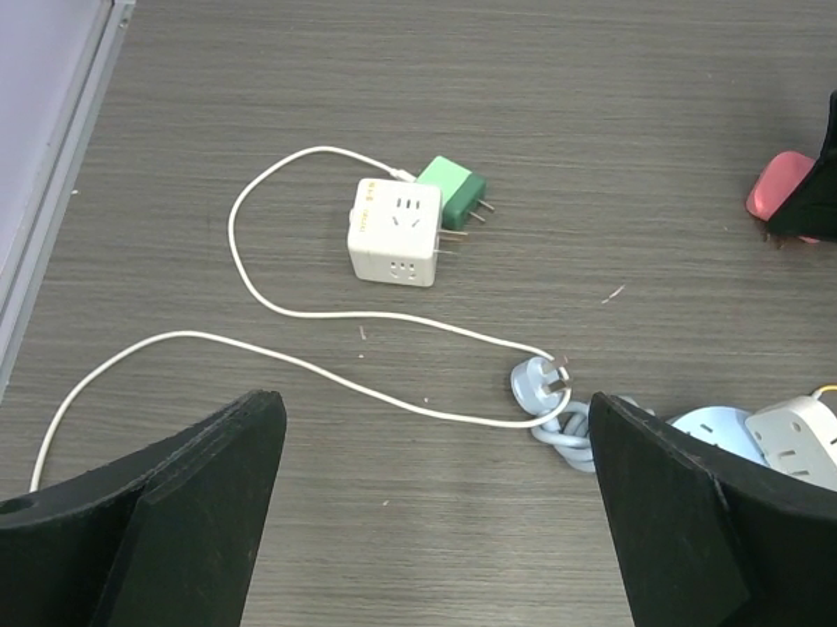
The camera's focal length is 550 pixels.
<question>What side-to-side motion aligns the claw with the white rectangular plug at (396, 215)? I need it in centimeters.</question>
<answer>2.9 centimeters to the left</answer>
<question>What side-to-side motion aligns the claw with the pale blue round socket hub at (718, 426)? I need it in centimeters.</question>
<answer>17.3 centimeters to the right</answer>
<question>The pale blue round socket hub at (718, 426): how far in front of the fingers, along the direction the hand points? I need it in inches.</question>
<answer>3.6 inches</answer>
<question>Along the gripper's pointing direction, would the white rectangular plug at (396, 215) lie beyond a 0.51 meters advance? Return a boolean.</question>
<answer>false</answer>
